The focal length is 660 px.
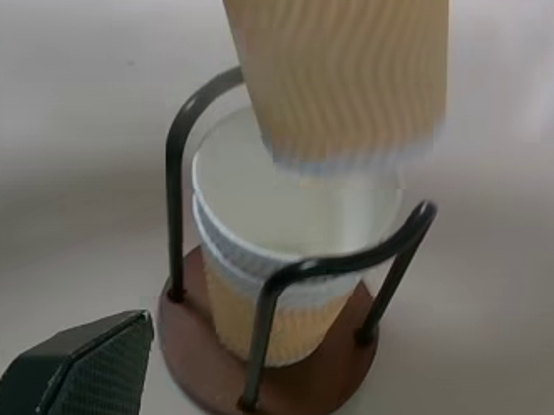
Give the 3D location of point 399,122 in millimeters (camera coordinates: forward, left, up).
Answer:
(164, -30, 21)

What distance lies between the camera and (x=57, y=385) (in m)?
0.072

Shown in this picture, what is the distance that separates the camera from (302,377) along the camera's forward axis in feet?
0.961

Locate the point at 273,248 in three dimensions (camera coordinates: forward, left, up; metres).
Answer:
(0.206, 0.001, -0.013)

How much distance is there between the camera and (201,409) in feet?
0.942

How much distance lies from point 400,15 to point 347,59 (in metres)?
0.015

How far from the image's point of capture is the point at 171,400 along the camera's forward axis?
28.8cm

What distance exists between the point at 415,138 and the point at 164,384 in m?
0.179

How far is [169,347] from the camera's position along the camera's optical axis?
29.5cm

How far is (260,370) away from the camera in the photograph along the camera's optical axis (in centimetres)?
24.9

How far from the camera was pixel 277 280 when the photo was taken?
0.201m

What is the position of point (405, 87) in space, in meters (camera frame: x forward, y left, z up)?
(0.159, -0.031, 0.028)

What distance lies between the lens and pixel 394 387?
0.302 m

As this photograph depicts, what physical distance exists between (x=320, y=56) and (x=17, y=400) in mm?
106

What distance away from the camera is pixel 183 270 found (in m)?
0.293
